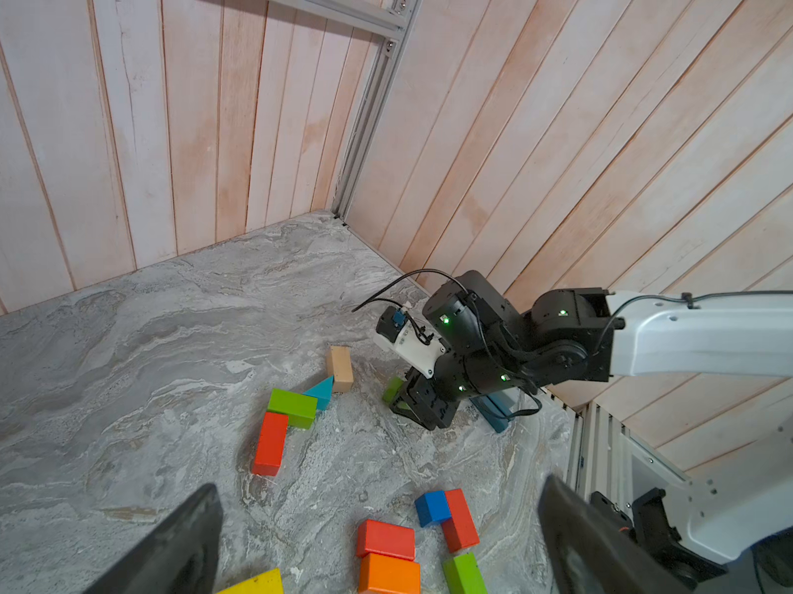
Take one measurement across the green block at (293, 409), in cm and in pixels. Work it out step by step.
Actual size ≈ 5.8 cm
Edges: (269, 404), (315, 414)
Size in the image = sqrt((315 - 269)^2 + (414 - 404)^2) = 47 px
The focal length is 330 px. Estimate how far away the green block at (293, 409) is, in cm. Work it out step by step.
Depth = focal length * actual size / size in the image = 330 * 5.8 / 47 = 40.7 cm
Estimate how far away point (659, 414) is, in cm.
67.5
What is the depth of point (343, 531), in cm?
38.4
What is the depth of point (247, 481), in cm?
37.8
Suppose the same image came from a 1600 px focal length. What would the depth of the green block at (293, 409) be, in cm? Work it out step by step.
Depth = focal length * actual size / size in the image = 1600 * 5.8 / 47 = 197.4 cm
